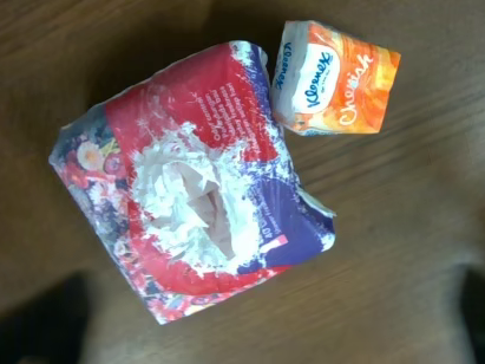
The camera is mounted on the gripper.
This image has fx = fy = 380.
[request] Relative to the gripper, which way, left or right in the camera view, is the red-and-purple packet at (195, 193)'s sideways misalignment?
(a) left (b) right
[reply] (a) left
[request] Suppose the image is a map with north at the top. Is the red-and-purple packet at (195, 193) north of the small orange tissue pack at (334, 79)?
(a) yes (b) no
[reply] (b) no
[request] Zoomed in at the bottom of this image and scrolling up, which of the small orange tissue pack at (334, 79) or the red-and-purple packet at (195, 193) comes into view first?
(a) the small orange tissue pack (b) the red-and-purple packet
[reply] (b) the red-and-purple packet
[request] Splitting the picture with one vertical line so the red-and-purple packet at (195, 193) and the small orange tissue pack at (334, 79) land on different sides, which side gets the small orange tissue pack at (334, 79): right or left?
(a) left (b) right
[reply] (b) right
